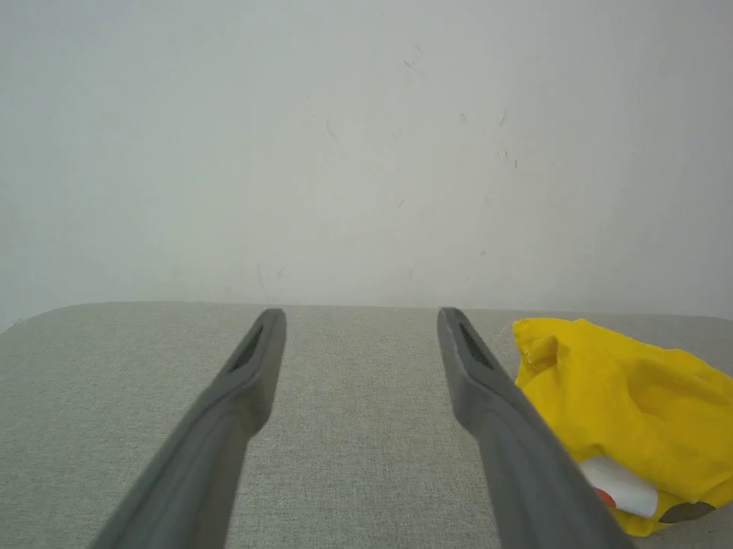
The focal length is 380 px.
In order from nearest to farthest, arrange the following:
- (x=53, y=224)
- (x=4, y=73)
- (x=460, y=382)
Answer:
(x=460, y=382) → (x=4, y=73) → (x=53, y=224)

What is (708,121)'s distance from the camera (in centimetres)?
58.0

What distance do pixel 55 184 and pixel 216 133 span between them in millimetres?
273

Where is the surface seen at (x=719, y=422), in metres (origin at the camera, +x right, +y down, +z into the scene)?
(0.218, 0.092, 0.222)

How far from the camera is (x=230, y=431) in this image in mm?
72

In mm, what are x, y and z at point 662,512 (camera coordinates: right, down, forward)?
(170, 137, 209)

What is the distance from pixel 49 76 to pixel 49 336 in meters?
0.38

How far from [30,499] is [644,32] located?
85.6 centimetres

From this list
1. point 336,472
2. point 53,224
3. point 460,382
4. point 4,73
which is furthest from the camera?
point 53,224

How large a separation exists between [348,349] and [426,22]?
1.507 feet

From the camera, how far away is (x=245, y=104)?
0.55m

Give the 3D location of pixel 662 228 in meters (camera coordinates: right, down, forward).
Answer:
(0.530, -0.082, 0.653)

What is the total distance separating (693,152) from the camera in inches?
23.58

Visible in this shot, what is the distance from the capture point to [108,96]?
0.54 m

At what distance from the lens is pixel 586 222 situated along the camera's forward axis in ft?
2.11

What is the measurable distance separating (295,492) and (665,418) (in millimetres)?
241

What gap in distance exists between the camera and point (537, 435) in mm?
64

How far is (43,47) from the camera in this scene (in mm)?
509

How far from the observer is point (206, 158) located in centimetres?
57.9

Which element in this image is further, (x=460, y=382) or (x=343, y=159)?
(x=343, y=159)

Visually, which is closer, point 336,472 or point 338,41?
point 336,472

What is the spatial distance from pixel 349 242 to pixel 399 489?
17.28 inches

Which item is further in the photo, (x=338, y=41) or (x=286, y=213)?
(x=286, y=213)
